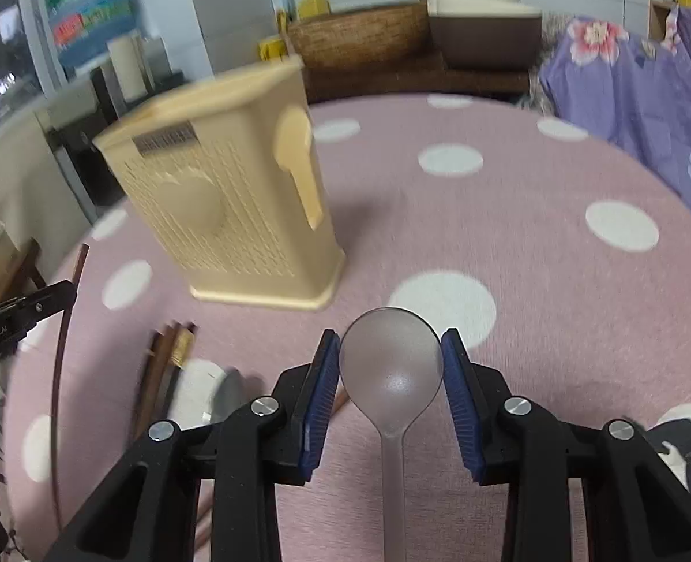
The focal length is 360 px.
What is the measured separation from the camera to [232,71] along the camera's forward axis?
880mm

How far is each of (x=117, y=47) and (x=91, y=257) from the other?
57.5 cm

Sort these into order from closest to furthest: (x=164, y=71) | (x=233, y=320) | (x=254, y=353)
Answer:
(x=254, y=353) → (x=233, y=320) → (x=164, y=71)

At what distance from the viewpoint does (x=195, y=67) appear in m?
0.809

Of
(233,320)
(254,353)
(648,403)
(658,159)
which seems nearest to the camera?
(648,403)

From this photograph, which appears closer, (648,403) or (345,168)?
(648,403)

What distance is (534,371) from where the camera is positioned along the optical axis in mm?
180

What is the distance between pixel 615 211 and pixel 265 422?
1.060 feet

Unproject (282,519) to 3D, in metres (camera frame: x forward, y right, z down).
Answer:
(0.158, -0.037, 0.128)

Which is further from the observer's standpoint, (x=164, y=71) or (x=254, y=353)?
(x=164, y=71)

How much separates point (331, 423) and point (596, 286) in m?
0.199

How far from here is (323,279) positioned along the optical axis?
0.249 m

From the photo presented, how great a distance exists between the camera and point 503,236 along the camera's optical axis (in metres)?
0.261

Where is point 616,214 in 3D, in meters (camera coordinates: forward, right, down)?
(0.243, 0.239, -0.055)

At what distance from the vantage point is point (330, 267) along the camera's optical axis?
25.6cm

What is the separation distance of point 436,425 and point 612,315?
0.137 meters

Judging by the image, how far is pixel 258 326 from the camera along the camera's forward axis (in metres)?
0.257

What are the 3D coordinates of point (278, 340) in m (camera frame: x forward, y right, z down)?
(0.243, -0.047, 0.042)

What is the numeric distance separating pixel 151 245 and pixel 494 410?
16.18 inches

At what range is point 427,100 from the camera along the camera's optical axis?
1.635ft

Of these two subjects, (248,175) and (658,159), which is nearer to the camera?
(248,175)

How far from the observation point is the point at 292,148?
18.7 centimetres

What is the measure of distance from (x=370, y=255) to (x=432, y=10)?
22.43 inches
